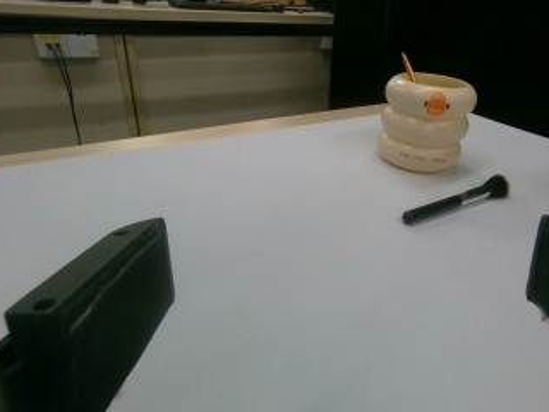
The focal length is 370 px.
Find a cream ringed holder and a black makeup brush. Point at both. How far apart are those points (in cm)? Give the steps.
Cream ringed holder: pixel (426, 122), depth ≈ 40.7 cm
Black makeup brush: pixel (455, 199), depth ≈ 36.5 cm
Gap in the image plane ≈ 8.7 cm
Depth gap = 40.7 − 36.5 = 4.2 cm
Total distance = √(gap in the image plane² + depth gap²) = √(8.7² + 4.2²) = 9.7 cm
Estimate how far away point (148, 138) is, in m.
0.516
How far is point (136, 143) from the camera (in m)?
0.496
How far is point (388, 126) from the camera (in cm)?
43.5
